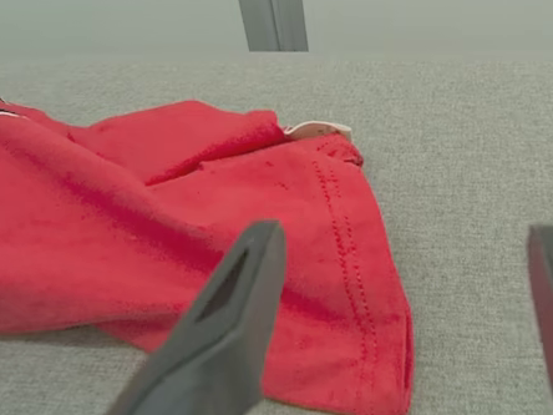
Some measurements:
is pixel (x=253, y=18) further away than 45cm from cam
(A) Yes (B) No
A
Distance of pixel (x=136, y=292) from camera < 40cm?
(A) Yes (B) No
A
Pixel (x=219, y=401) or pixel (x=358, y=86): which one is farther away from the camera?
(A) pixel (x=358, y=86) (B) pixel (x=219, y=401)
A
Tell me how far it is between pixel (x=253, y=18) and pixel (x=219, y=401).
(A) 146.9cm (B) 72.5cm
B
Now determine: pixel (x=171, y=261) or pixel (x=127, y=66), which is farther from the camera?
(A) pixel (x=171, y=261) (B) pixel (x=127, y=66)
B
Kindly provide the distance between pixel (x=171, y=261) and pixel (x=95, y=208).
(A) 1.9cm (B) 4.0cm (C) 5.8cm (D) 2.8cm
B
